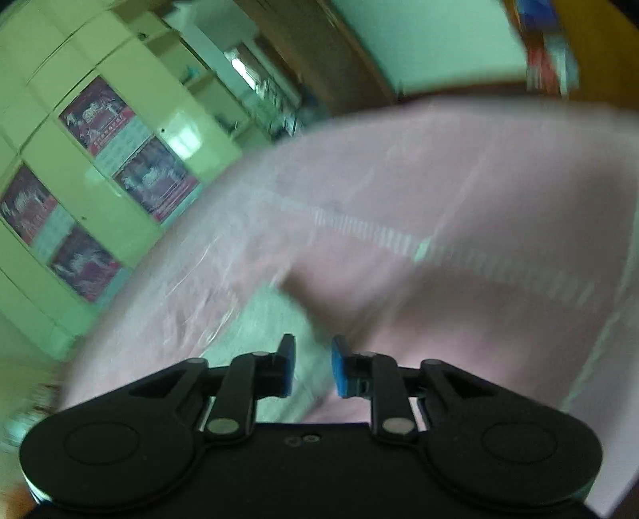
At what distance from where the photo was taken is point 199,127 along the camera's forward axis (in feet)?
5.67

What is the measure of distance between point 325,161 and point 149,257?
103.1 centimetres

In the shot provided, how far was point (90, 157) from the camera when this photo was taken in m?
1.40

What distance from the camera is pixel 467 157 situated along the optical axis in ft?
1.01

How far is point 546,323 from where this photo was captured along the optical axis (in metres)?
0.15

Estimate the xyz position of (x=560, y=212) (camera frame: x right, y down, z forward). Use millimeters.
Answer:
(207, -51, 183)

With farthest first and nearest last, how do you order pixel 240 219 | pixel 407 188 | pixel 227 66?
pixel 227 66 → pixel 240 219 → pixel 407 188

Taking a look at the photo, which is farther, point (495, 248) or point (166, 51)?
point (166, 51)

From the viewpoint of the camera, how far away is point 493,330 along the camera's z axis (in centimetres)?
17.1

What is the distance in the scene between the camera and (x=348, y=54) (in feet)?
6.22

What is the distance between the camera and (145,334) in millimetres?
586

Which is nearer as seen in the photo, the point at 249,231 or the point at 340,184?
the point at 340,184

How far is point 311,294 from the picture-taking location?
318 mm

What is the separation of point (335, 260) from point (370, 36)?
2382mm

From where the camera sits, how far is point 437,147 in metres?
0.36

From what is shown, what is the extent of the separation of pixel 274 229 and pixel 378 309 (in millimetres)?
293

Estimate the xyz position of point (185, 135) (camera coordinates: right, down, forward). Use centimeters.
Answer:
(-85.6, -91.4, 170.1)

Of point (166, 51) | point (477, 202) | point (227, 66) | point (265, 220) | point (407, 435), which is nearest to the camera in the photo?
point (407, 435)

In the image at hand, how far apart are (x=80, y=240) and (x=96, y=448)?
2.12m

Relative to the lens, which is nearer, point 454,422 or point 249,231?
point 454,422

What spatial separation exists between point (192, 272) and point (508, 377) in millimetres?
626

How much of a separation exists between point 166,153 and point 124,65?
2.456 ft

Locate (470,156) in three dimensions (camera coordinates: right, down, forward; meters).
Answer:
(0.189, -0.141, 0.305)
